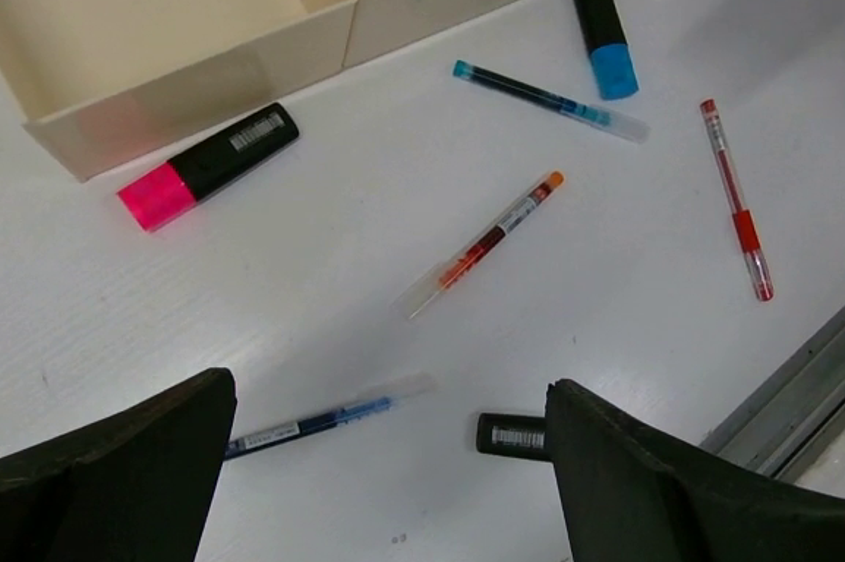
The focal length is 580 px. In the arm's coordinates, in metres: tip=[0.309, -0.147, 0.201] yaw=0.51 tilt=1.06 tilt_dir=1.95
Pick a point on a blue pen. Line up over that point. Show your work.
Blue pen: pixel (306, 423)
Going straight down, the gripper lands at: (326, 401)
Offset right in the picture ≈ -0.011 m
Offset up in the picture ≈ -0.013 m
Picture right, in the arm's axes = (cos(yaw), sin(yaw)) = (cos(0.51), sin(0.51)) = (0.873, 0.488)
Picture up, in the arm's axes = (-sin(yaw), cos(yaw)) = (-0.488, 0.873)
Move = offset right * picture right + offset up * picture up = -0.011 * (0.873, 0.488) + (-0.013) * (-0.488, 0.873) = (-0.003, -0.017) m
New position = tip + move = (0.309, -0.147) + (-0.003, -0.017) = (0.306, -0.164) m
Length of the move = sqrt((-0.003)^2 + (-0.017)^2) = 0.017 m
Lined up already (within 0.02 m)? 0.017 < 0.02, so yes
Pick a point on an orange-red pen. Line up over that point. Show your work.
Orange-red pen: pixel (491, 239)
Going straight down, the gripper lands at: (326, 401)
Offset right in the picture ≈ 0.098 m
Offset up in the picture ≈ 0.101 m
Picture right, in the arm's axes = (cos(yaw), sin(yaw)) = (cos(0.51), sin(0.51)) = (0.873, 0.488)
Picture up, in the arm's axes = (-sin(yaw), cos(yaw)) = (-0.488, 0.873)
Move = offset right * picture right + offset up * picture up = 0.098 * (0.873, 0.488) + 0.101 * (-0.488, 0.873) = (0.036, 0.136) m
New position = tip + move = (0.309, -0.147) + (0.036, 0.136) = (0.345, -0.011) m
Length of the move = sqrt(0.036^2 + 0.136^2) = 0.141 m
Lined up already (within 0.02 m)? 0.141 >= 0.02, so no
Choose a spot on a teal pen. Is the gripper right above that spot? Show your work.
Teal pen: pixel (541, 97)
Going straight down, the gripper lands at: (326, 401)
Offset right in the picture ≈ 0.132 m
Offset up in the picture ≈ 0.200 m
Picture right, in the arm's axes = (cos(yaw), sin(yaw)) = (cos(0.51), sin(0.51)) = (0.873, 0.488)
Picture up, in the arm's axes = (-sin(yaw), cos(yaw)) = (-0.488, 0.873)
Move = offset right * picture right + offset up * picture up = 0.132 * (0.873, 0.488) + 0.200 * (-0.488, 0.873) = (0.018, 0.239) m
New position = tip + move = (0.309, -0.147) + (0.018, 0.239) = (0.327, 0.092) m
Length of the move = sqrt(0.018^2 + 0.239^2) = 0.240 m
Lined up (within 0.02 m)? 0.240 >= 0.02, so no
